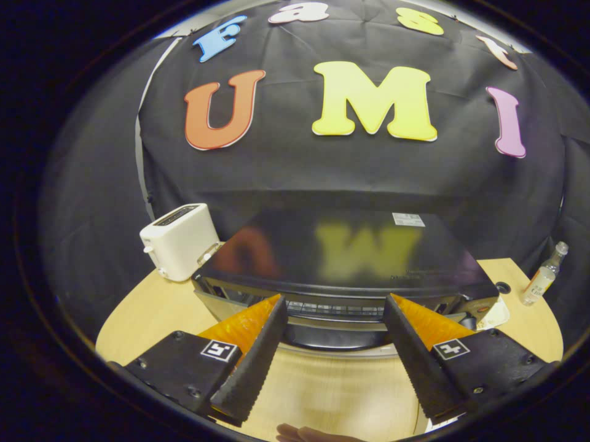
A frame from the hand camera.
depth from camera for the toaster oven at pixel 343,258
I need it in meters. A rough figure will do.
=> Around 0.21 m.
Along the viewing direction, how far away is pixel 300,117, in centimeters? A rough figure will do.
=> Depth: 49 cm.
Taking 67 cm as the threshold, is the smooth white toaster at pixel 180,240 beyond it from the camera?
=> no
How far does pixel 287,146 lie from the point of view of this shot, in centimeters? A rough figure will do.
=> Estimated at 53 cm.
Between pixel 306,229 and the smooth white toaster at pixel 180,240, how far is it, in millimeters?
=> Just about 360 mm.
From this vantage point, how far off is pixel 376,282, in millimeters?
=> Around 162 mm.
